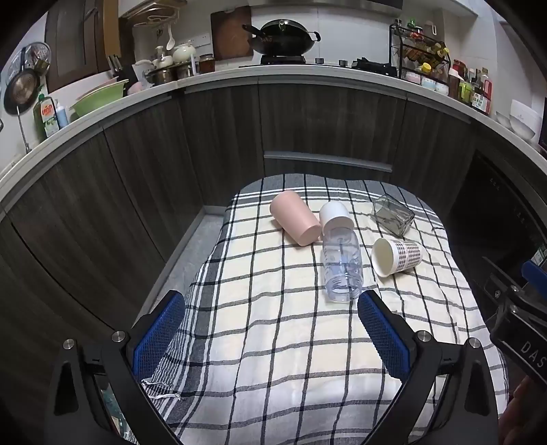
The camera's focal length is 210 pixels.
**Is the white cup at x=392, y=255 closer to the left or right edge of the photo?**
right

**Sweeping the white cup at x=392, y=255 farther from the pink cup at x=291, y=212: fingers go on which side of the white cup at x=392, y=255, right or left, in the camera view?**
left

